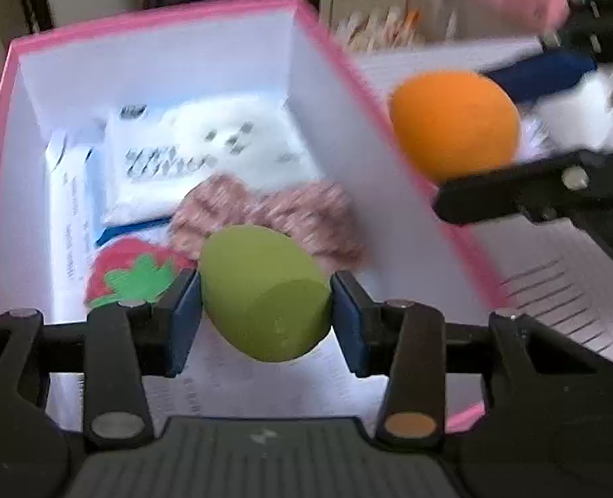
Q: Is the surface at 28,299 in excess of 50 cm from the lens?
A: no
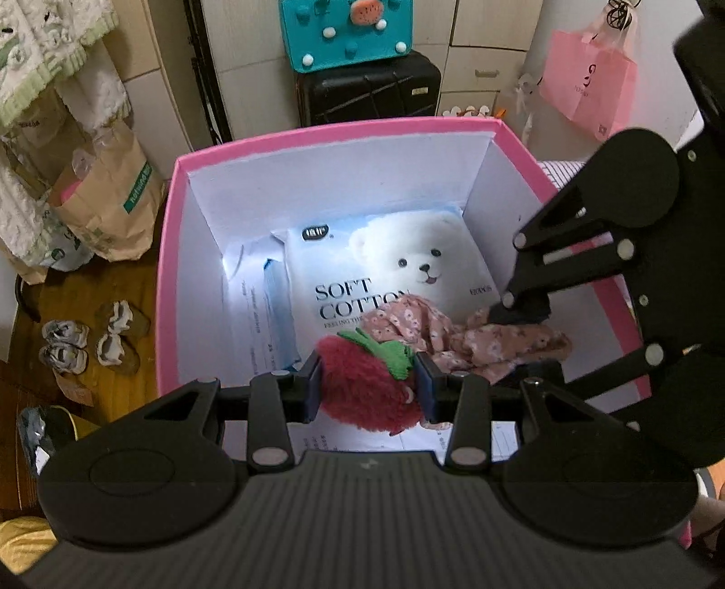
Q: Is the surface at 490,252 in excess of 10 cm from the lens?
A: yes
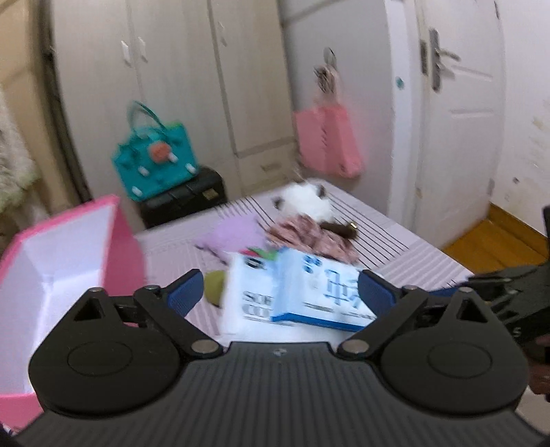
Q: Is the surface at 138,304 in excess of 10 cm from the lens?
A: no
